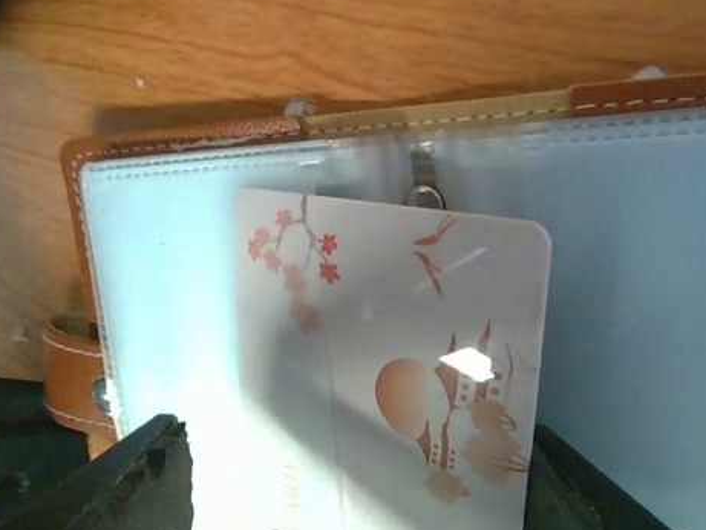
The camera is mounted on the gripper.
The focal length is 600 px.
- Is the spot at (634,342) or the spot at (13,294) the nearer one?
- the spot at (634,342)
- How far does the camera sit from the spot at (173,444), in inches?
- around 3.3 inches
- Please determine how far apart the spot at (325,343) and the spot at (634,342) are. Measure in inches.
- around 1.8 inches
- Depth reading at the spot at (642,222), in inches?
- around 3.2 inches
- What's the camera's distance to the spot at (97,22), in inches?
- around 4.8 inches
- What's the length of the vector from the spot at (247,486) to the spot at (642,222), in inches?
- around 3.3 inches
